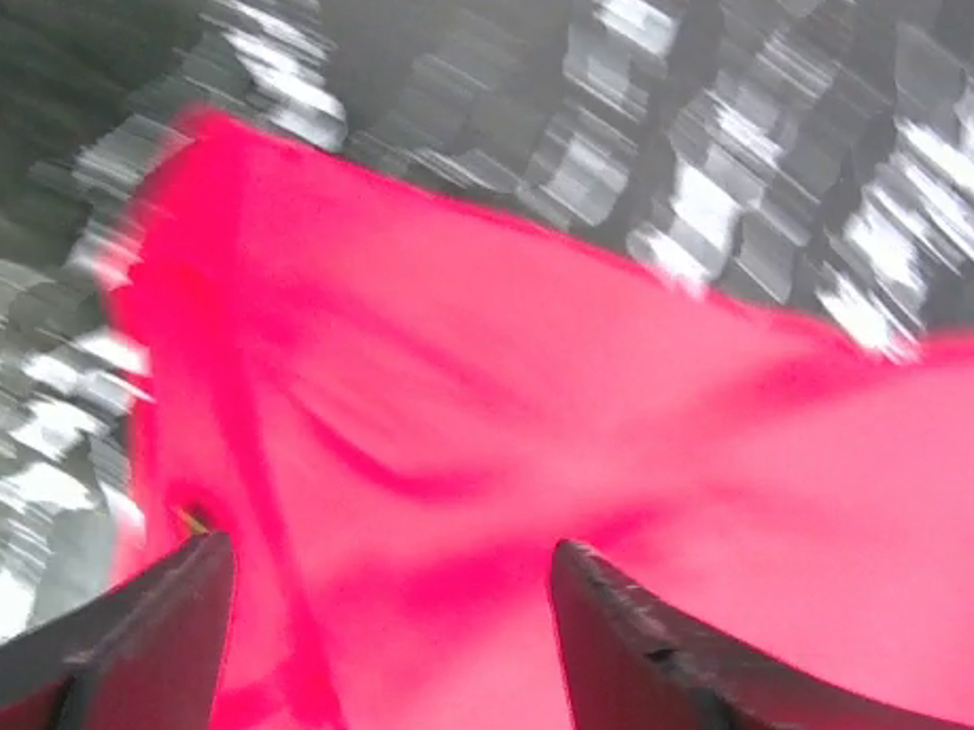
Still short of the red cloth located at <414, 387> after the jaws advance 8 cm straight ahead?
yep
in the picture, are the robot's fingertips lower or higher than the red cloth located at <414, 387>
The robot's fingertips are lower in the picture.
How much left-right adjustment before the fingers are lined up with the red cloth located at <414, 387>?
Roughly 0.5 cm to the right for the red cloth located at <414, 387>.
